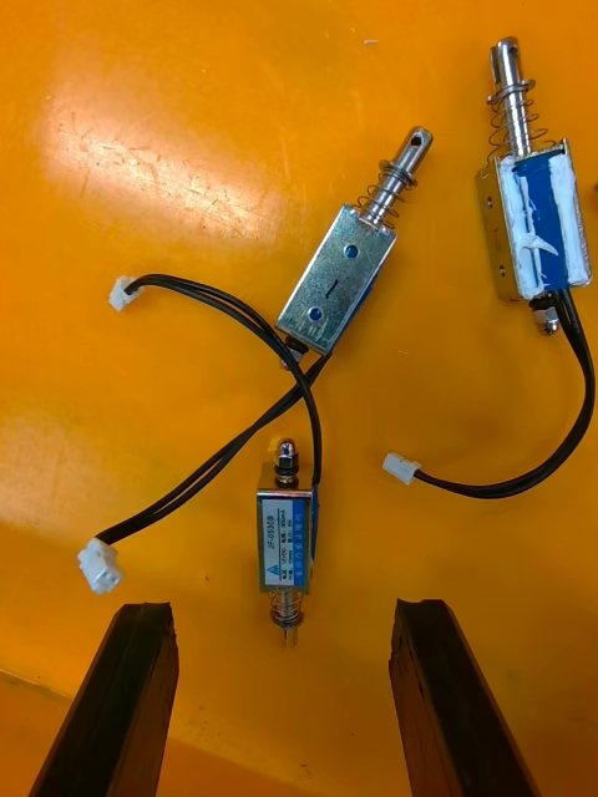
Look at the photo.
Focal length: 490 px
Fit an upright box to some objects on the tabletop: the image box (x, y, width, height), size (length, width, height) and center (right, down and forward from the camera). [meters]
1. metal solenoid: [257, 438, 61, 208]; [0.065, 0.014, 0.015]; [-0.003, 0.042, 0.130] m

